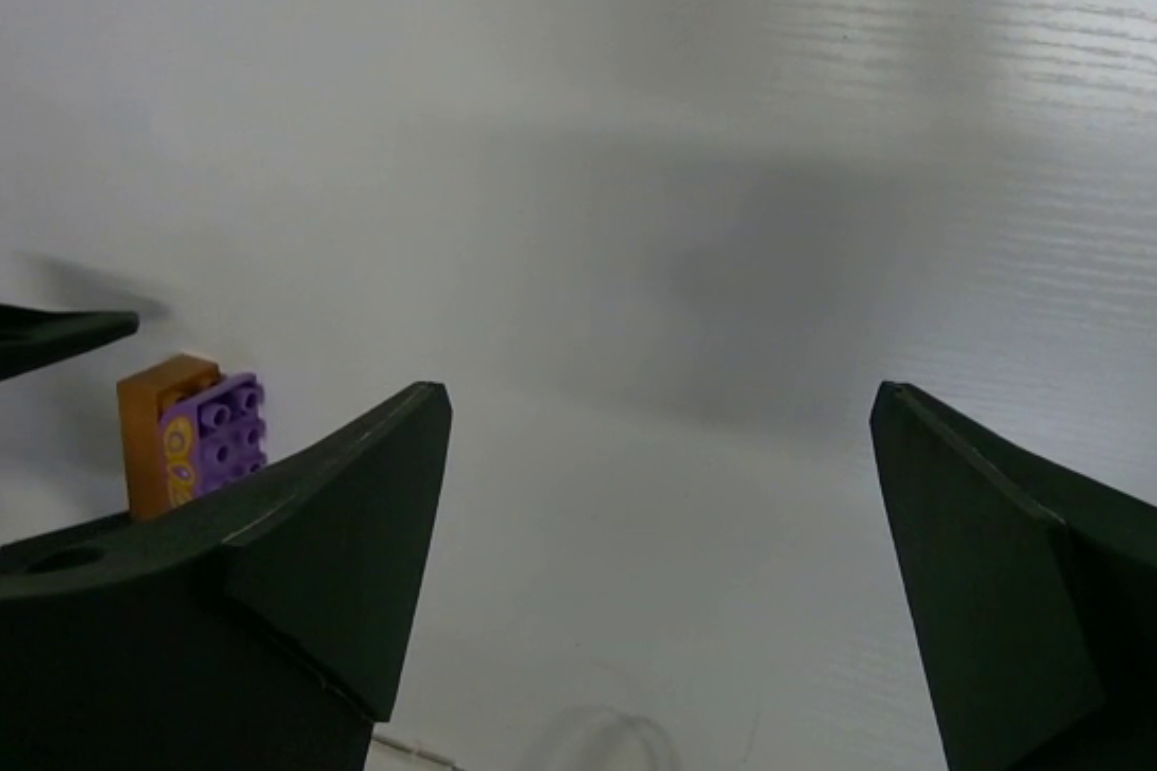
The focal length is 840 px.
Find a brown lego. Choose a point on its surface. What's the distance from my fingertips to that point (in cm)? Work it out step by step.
Where the fingertips would meet: at (658, 400), depth ≈ 14.9 cm
Brown lego: at (153, 390), depth ≈ 31.6 cm
Forward = object depth - fingertip depth = 31.6 - 14.9 = 16.7 cm
Right of the fingertips ≈ -19.7 cm
Down from the fingertips ≈ 2.1 cm
Total distance = √(forward² + right² + down²) = √(16.7² + (-19.7)² + 2.1²) = 25.9 cm
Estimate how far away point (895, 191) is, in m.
0.241
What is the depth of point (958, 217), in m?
0.237
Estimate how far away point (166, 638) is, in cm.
6.5
